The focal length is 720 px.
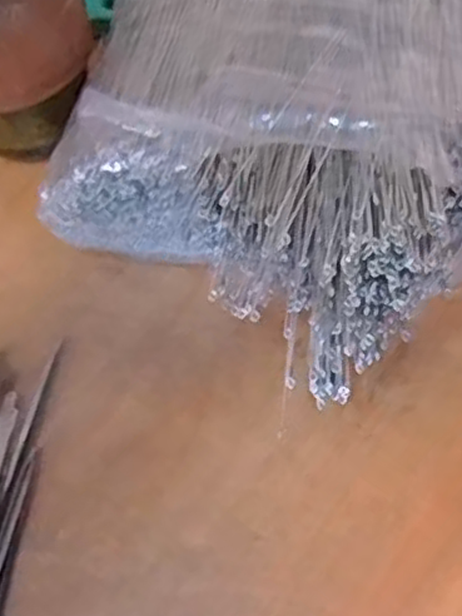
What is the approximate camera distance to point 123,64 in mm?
349

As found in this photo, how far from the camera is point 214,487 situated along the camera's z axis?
0.952ft

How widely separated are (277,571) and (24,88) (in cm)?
23.9

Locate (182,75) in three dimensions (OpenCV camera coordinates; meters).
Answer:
(-0.018, -0.092, 0.330)

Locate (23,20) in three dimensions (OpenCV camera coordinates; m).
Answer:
(-0.082, -0.111, 0.336)

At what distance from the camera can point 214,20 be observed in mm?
345

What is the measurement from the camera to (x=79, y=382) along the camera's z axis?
32.5 cm

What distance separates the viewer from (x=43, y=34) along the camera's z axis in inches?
13.52

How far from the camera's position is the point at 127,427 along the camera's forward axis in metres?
0.31

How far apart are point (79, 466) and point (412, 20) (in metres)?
0.23

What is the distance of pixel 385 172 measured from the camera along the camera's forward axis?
0.891 ft

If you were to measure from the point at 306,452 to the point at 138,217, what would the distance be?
0.391 feet

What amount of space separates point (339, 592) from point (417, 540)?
0.04 meters

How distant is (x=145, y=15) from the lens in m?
0.36

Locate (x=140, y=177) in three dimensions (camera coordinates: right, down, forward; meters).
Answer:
(-0.034, -0.048, 0.305)

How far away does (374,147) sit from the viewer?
277 millimetres
